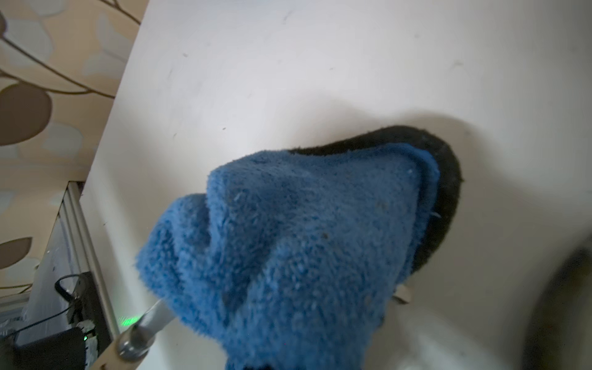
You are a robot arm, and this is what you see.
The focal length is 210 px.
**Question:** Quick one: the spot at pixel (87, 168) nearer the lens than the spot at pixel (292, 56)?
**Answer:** no

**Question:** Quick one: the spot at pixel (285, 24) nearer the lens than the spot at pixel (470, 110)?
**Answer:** no

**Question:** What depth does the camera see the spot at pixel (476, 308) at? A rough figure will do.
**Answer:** 0.09 m

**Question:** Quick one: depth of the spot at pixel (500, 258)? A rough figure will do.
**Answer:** 0.09 m

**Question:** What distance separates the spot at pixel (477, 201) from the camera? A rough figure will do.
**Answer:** 0.09 m

